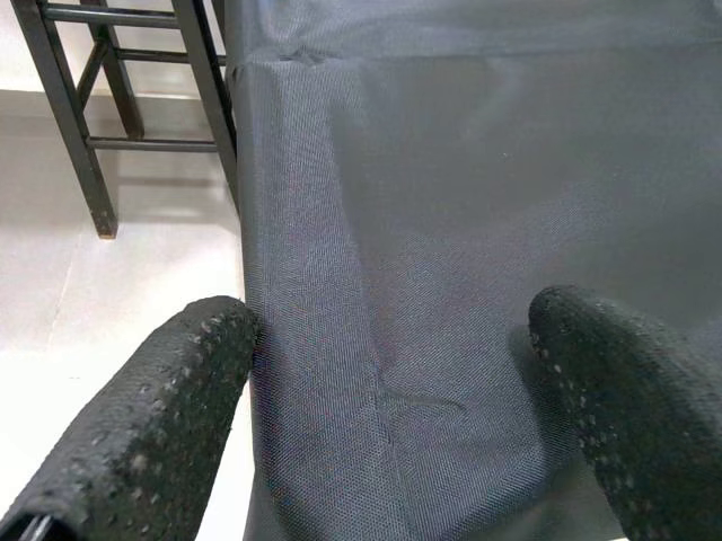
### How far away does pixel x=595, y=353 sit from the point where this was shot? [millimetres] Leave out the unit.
78

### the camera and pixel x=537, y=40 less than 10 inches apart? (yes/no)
Yes

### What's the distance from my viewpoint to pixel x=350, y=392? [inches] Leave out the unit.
4.0

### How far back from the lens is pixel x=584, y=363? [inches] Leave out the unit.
3.2

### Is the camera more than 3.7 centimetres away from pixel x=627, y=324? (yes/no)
Yes

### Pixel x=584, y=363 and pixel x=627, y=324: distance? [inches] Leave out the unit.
0.4

